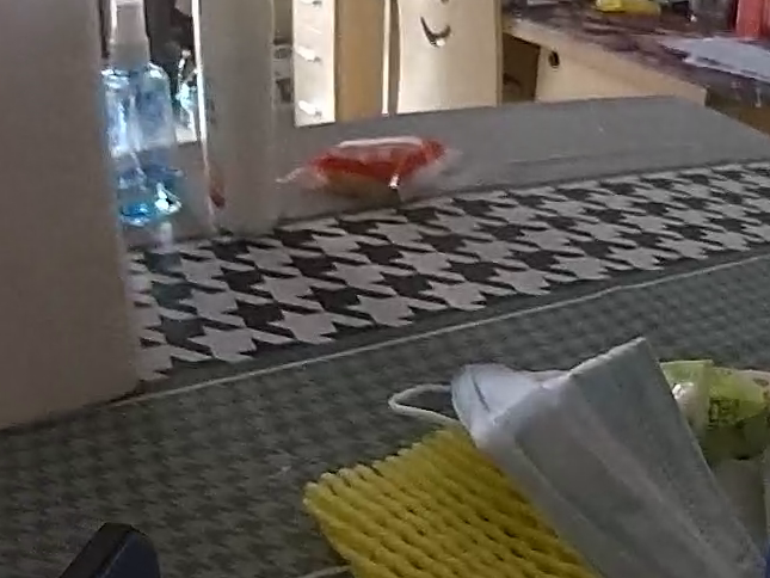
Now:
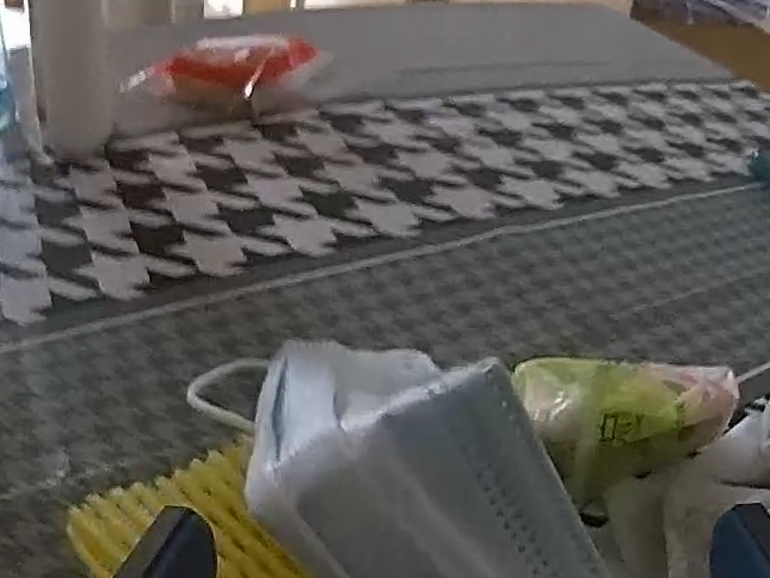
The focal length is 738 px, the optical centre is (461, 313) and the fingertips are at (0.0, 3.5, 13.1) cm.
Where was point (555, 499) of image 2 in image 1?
[686, 439]
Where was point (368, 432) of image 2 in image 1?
[563, 386]
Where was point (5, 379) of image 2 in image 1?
[225, 402]
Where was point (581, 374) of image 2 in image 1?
[692, 372]
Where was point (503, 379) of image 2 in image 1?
[649, 353]
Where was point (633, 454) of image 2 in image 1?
[733, 437]
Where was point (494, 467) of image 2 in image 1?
[646, 411]
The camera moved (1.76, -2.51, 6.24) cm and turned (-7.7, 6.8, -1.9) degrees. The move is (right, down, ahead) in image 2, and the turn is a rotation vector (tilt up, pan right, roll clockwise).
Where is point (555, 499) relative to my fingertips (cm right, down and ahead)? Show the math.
Same point in image 1: (686, 439)
Lens distortion: small
Without the rotation = (686, 439) rotated by (7.7, -6.8, 1.9) degrees = (588, 342)
Shift in y = 342 - 499 = -157 px
Pixels from centre = 342 - 313 = 29 px
Depth = (focal length * move down - pixels from centre * move ahead) / shift = (738 * (-2.51) - 29 * 6.24) / (-157) = (-1852.38 - 180.96) / (-157) = -2033.34 / (-157) = 13.0 cm
Right of the camera = (x - centre x) * depth / focal length = (555 - 461) * 13.0 / 738 = 1.7 cm
Down from the camera = (y - centre y) * depth / focal length = (499 - 313) * 13.0 / 738 = 3.3 cm
Offset = (right, down, depth) - fingertips = (1.7, 3.3, 13.0) - (0.0, 3.5, 13.1) = (1.7, -0.2, -0.1) cm
Would closing now pinch that exact spot? yes
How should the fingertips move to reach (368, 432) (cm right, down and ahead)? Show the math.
Same point in image 1: (563, 386)
Lens distortion: small
Without the rotation = (563, 386) rotated by (7.7, -6.8, 1.9) degrees = (474, 288)
Shift in y = 288 - 432 = -144 px
Pixels from centre = 288 - 313 = -25 px
Depth = (focal length * move down - pixels from centre * move ahead) / shift = (738 * (-2.51) - (-25) * 6.24) / (-144) = (-1852.38 - (-156)) / (-144) = -1696.38 / (-144) = 11.8 cm
Right of the camera = (x - centre x) * depth / focal length = (368 - 461) * 11.8 / 738 = -1.5 cm
Down from the camera = (y - centre y) * depth / focal length = (432 - 313) * 11.8 / 738 = 1.9 cm
Offset = (right, down, depth) - fingertips = (-1.5, 1.9, 11.8) - (0.0, 3.5, 13.1) = (-1.5, -1.6, -1.3) cm
Would closing now pinch that exact spot? no
